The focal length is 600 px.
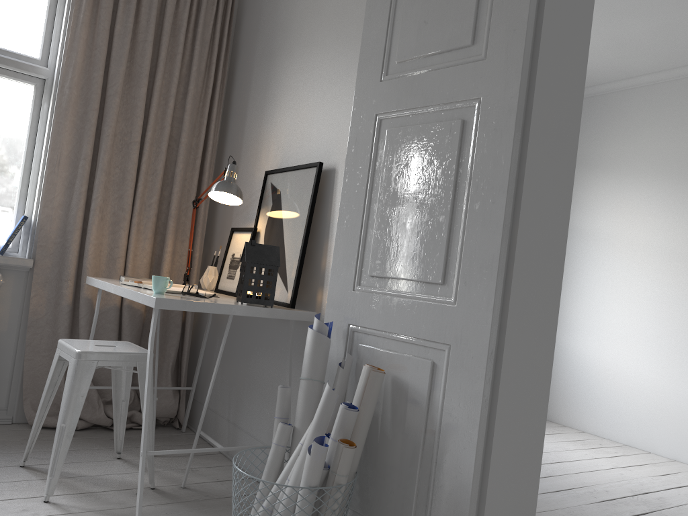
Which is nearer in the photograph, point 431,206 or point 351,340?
point 431,206

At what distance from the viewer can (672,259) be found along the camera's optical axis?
4280 mm

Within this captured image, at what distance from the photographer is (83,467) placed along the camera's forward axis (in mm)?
2487

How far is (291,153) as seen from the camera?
278 centimetres

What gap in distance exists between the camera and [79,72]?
3006 mm

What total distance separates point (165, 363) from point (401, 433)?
1.82m

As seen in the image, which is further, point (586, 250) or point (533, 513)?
point (586, 250)

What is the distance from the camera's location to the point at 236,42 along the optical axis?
352 cm

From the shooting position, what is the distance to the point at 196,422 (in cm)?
326

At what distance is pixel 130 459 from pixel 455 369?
5.63ft

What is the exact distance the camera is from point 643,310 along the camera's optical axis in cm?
440

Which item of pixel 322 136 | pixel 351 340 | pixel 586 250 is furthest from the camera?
pixel 586 250

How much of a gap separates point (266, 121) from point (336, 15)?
0.67m

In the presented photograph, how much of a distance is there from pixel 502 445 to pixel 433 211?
0.70 metres

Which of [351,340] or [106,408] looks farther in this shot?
[106,408]

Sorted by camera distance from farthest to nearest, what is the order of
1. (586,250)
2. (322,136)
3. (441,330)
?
(586,250) → (322,136) → (441,330)

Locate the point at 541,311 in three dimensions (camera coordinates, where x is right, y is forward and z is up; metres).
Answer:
(0.57, 1.72, -0.16)

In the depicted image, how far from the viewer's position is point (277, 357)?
2.64m

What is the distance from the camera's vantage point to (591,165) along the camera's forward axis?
4916 mm

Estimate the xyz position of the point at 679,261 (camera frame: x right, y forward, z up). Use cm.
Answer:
(239, 424, -4)

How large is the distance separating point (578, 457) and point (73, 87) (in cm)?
365

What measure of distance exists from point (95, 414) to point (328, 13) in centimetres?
225

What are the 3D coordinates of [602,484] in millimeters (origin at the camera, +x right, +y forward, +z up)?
(1417, 3268, -1251)
